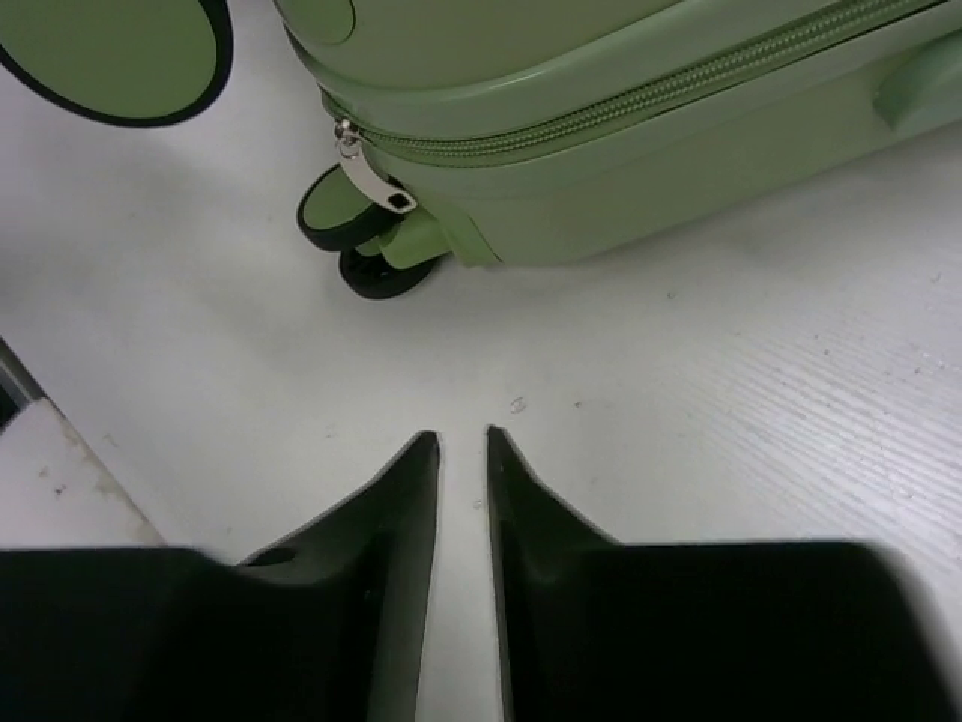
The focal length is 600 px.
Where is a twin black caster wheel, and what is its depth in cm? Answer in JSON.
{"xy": [338, 218], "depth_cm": 25.9}
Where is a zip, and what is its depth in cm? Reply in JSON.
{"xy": [844, 21], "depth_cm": 16.1}
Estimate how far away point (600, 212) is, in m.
0.222
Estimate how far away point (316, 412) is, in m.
0.295
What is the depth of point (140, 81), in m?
0.154
